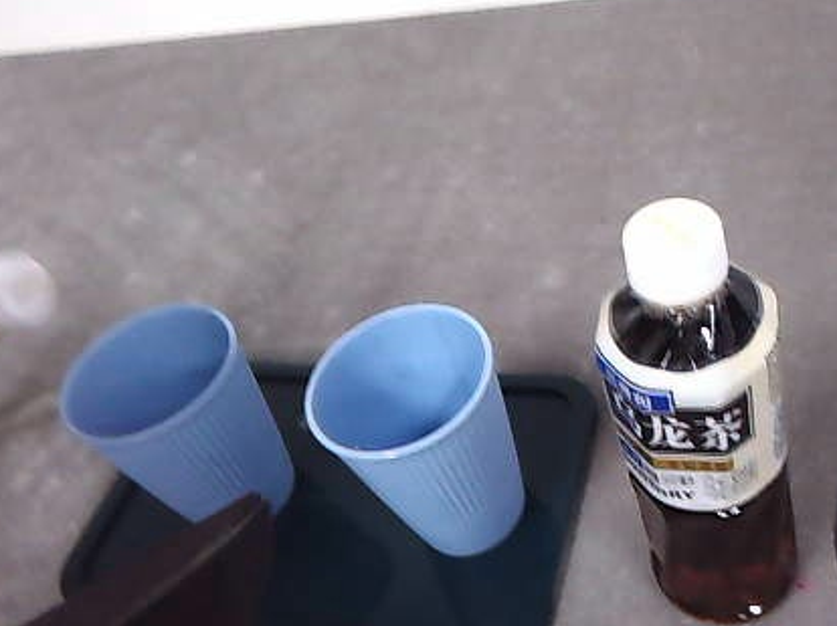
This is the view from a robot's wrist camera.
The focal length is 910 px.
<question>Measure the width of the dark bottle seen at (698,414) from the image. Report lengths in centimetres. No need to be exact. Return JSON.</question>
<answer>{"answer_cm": 6}</answer>
